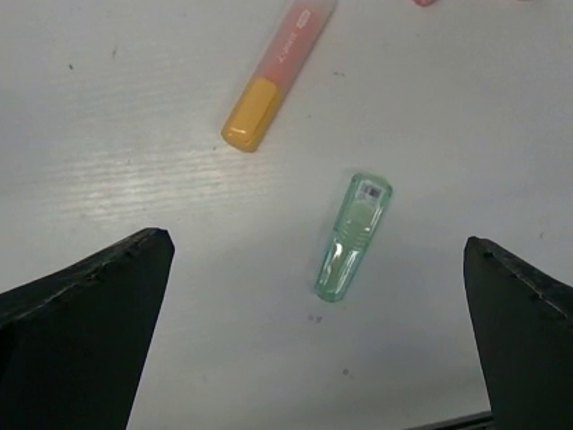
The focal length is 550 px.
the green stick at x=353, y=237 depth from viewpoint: 0.345 meters
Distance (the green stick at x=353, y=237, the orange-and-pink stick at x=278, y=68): 0.117 meters
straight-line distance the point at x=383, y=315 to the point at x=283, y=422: 0.093 meters
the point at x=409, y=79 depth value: 0.356 meters
